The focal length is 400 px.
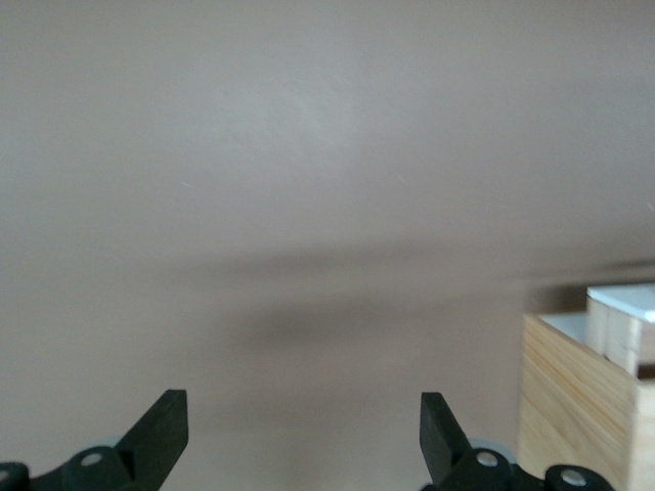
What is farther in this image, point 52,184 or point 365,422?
point 365,422

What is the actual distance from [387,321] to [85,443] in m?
0.473

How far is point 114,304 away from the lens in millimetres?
531

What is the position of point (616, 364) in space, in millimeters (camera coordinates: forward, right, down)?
(415, 302, 121)

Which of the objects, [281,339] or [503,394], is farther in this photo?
[503,394]

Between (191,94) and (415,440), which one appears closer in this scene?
(191,94)

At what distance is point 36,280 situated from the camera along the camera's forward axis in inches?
20.40

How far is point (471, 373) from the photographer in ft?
1.920

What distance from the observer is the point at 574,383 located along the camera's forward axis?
0.468 metres

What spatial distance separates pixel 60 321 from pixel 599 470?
68.2 cm

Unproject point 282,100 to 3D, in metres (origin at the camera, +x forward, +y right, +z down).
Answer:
(0.488, -0.059, -0.184)

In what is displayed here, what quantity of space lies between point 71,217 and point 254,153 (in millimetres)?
249

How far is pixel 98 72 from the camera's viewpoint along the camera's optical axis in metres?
0.468

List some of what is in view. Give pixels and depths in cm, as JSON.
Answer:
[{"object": "drawer", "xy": [624, 301], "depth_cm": 41.5}]

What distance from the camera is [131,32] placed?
46.1 centimetres

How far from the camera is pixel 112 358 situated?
548 millimetres

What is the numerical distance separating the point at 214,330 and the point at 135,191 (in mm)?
210

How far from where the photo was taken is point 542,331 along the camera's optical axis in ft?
1.736
